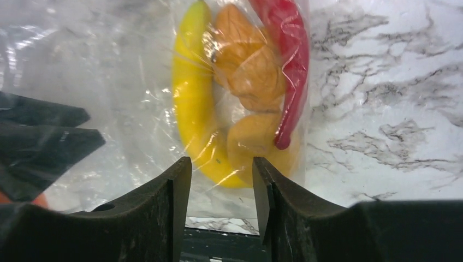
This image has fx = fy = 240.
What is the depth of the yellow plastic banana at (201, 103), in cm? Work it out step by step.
Actual span ≈ 13.5 cm
Edges: (182, 19), (219, 184)
Apparent span = √((219 − 182)² + (184 − 19)²) = 169 px
Depth = focal length × actual span / apparent span = 240 × 13.5 / 169 = 19.2 cm
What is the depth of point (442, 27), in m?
0.15
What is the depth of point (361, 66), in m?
0.18
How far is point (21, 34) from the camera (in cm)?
25.7
